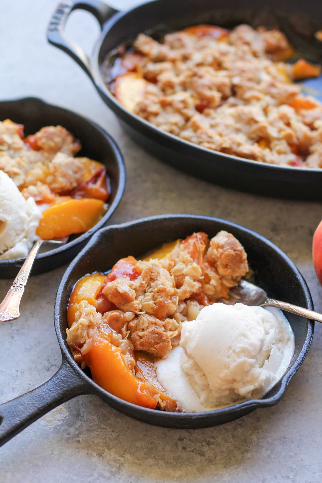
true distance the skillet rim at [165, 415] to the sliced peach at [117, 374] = 43mm
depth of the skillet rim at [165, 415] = 398mm
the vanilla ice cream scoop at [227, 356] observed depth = 421mm
